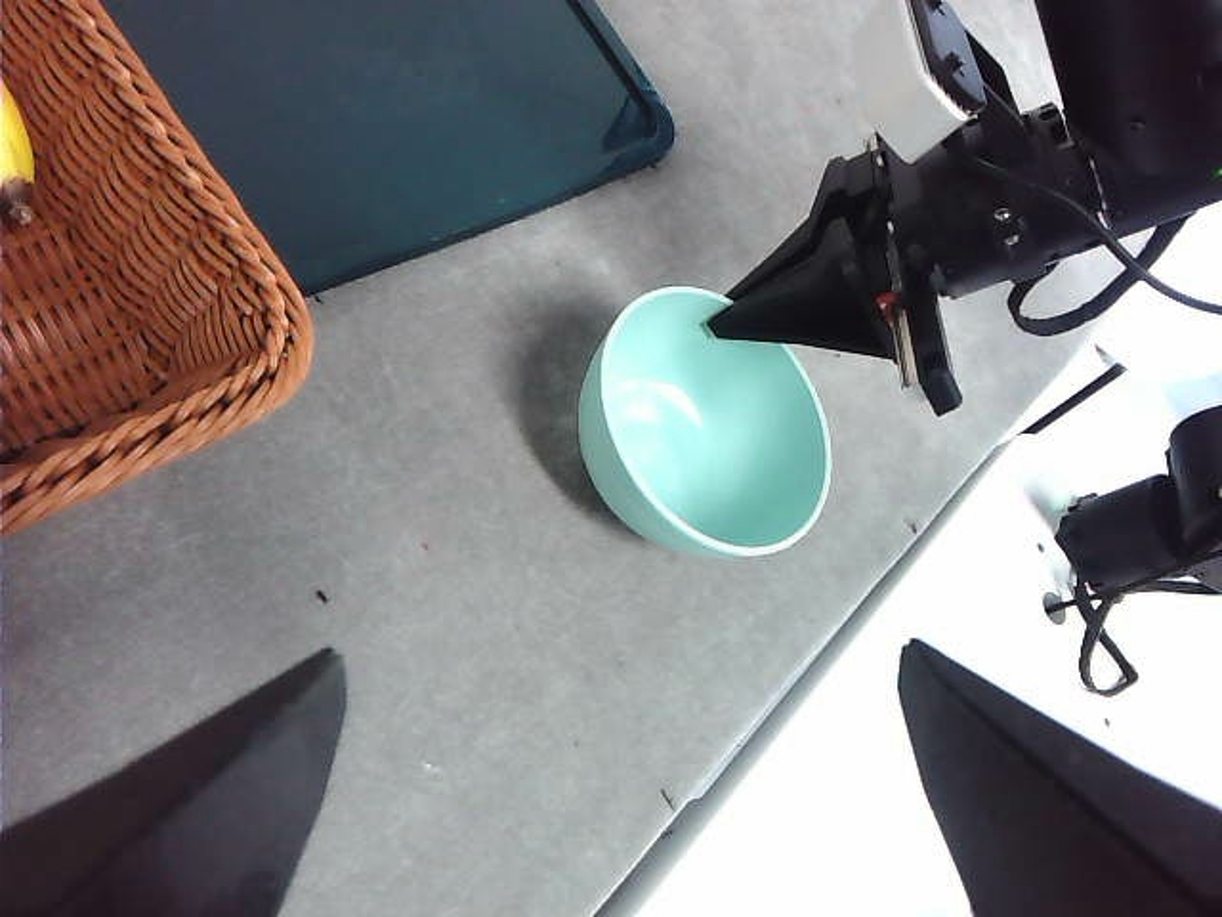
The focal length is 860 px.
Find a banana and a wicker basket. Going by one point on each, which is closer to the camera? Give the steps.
Banana: pixel (14, 142), depth ≈ 26.8 cm
Wicker basket: pixel (155, 325), depth ≈ 29.9 cm
Depths: 26.8 < 29.9
Closer: banana
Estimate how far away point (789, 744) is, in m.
0.393
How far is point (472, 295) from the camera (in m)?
0.394
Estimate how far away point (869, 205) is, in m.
0.346
